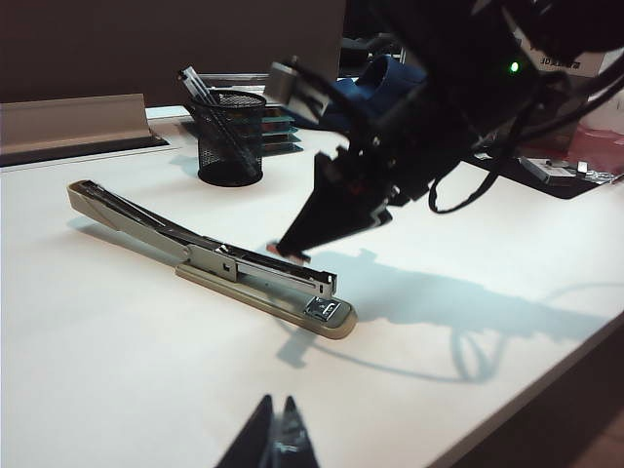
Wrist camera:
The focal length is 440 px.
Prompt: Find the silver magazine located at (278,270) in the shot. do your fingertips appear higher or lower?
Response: In the shot, the fingertips appear lower than the silver magazine located at (278,270).

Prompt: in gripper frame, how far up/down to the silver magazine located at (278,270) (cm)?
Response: It's 11.2 centimetres down in the gripper's frame.

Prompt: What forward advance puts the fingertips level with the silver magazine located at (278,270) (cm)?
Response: Something like 22.4 centimetres.

